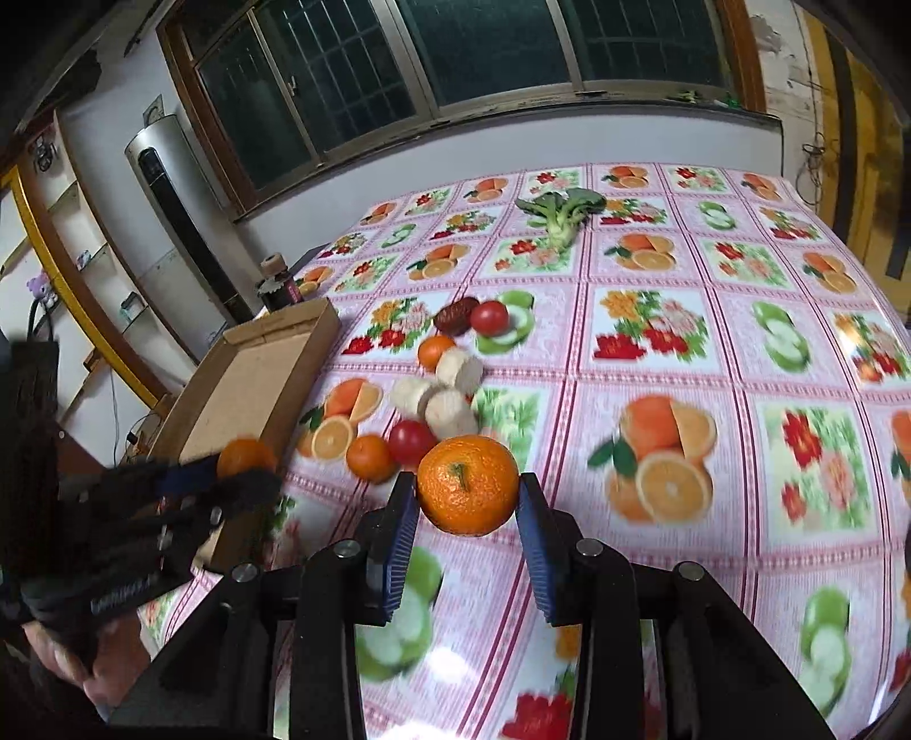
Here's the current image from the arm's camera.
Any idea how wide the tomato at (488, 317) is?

~3.1 cm

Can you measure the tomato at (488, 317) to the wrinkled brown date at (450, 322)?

~3.6 cm

